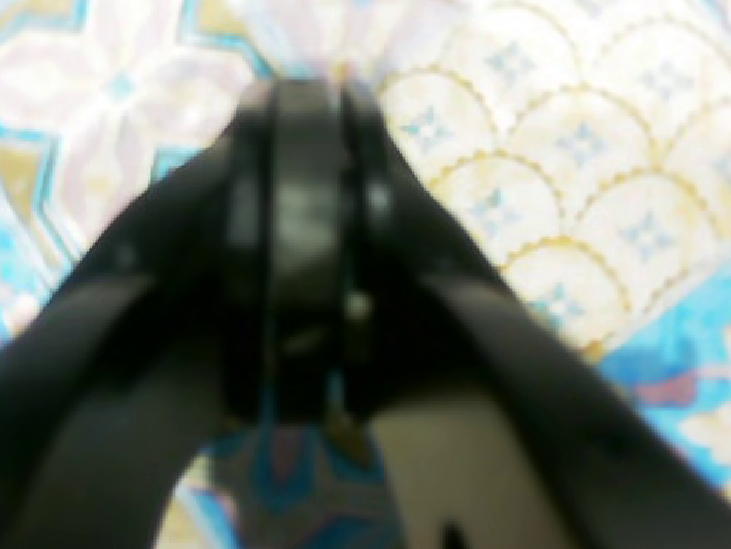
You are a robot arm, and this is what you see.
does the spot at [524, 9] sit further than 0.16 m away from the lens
Yes
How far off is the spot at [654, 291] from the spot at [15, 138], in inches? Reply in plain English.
The real-world distance between the spot at [15, 138] and the spot at [654, 291] is approximately 6.8 in.
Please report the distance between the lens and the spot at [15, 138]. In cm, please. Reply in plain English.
The spot at [15, 138] appears at a camera distance of 21.3 cm.
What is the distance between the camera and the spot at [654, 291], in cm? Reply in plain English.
The distance between the lens and the spot at [654, 291] is 20.5 cm.
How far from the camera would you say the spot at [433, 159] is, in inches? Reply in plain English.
The z-distance from the camera to the spot at [433, 159] is 8.2 in.
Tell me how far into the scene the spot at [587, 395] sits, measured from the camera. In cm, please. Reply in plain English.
The camera is separated from the spot at [587, 395] by 7.2 cm.
